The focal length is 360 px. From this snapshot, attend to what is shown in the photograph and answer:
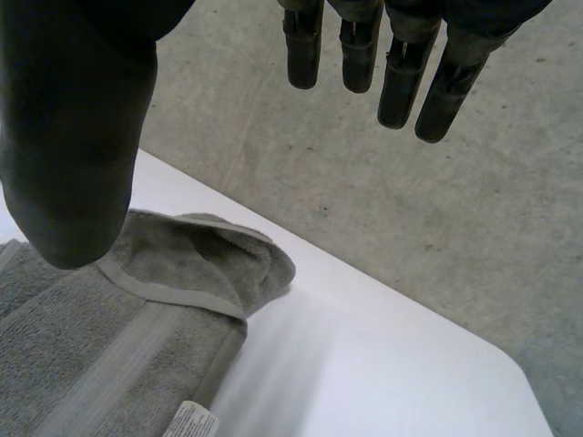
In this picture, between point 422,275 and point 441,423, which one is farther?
point 422,275

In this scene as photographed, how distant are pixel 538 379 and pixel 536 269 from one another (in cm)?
21.7

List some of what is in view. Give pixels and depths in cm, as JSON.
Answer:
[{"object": "towel", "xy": [110, 337], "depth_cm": 29.3}]

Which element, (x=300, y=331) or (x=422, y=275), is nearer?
(x=300, y=331)

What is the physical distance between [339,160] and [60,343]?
51.7cm

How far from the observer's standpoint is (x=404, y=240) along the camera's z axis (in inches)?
26.22

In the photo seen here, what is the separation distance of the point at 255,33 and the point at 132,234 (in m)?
0.470

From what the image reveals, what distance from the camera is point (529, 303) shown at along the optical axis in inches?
24.64

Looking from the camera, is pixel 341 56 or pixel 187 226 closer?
pixel 187 226

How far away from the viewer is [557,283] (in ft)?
1.982

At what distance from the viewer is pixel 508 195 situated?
0.592 metres

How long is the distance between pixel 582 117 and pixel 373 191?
330 millimetres

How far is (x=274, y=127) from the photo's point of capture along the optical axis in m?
0.687

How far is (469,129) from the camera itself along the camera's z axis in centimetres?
58.6

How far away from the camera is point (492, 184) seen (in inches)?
23.46

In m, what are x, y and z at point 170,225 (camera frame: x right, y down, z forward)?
(-0.125, 0.010, 0.382)

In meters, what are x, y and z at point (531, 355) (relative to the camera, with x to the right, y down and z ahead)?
(0.444, 0.256, 0.648)

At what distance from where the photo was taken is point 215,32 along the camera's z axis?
674 mm
